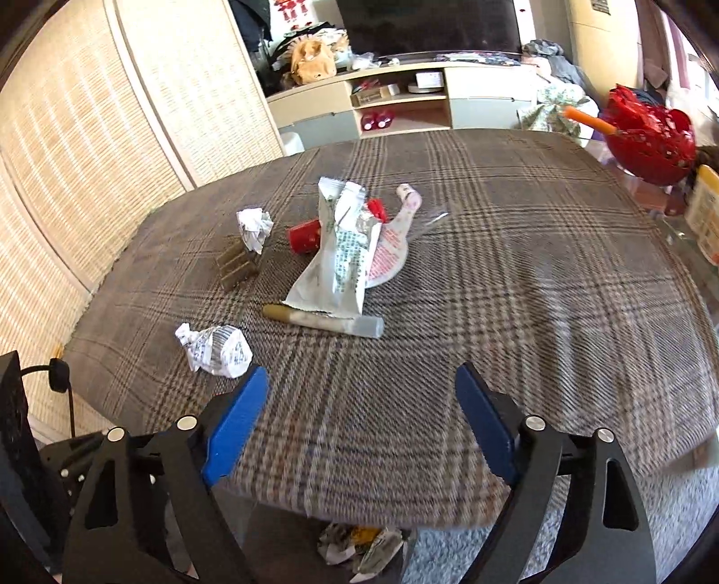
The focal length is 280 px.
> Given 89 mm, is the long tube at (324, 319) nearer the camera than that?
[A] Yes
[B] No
[B]
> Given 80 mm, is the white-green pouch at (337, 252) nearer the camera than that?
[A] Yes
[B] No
[B]
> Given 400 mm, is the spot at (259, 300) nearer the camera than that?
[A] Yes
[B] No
[A]
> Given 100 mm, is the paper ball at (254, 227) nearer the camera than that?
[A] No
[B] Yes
[A]
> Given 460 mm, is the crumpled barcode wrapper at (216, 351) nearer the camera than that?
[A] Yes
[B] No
[A]
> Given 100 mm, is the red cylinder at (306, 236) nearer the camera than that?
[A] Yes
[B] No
[B]
